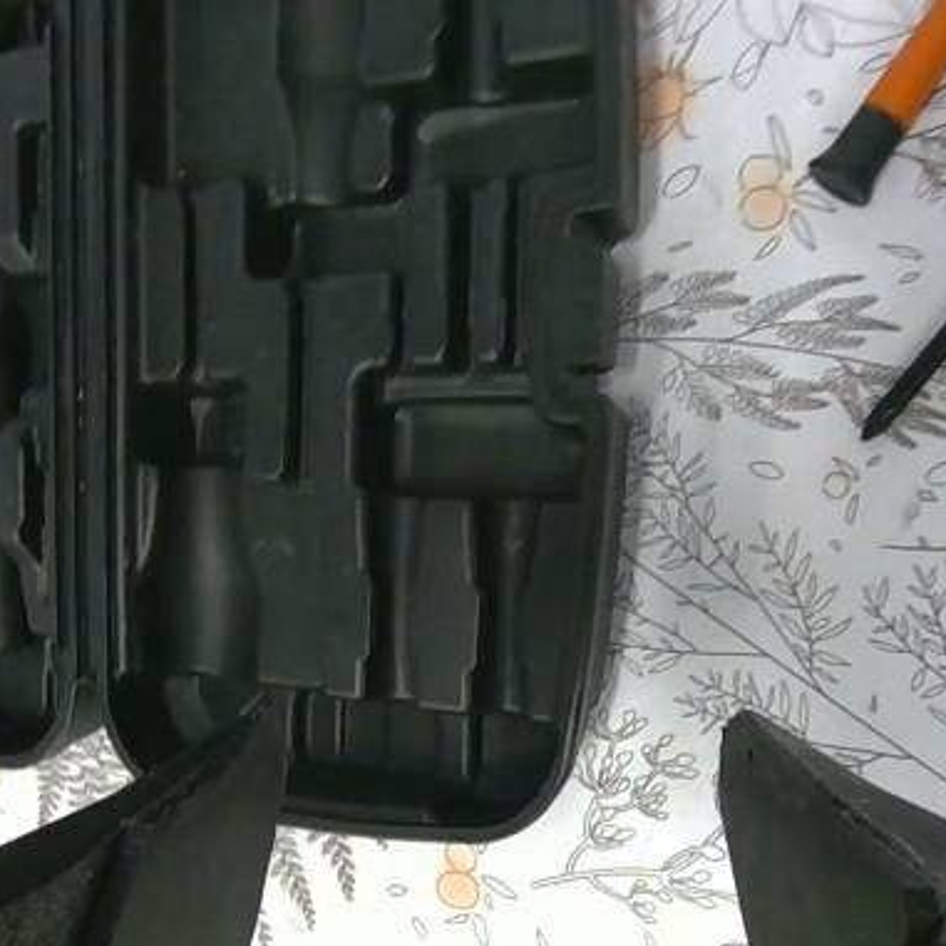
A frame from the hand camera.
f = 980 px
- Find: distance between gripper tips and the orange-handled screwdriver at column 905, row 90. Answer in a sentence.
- From the fingertips, the distance to the orange-handled screwdriver at column 905, row 90 comes to 163 millimeters.
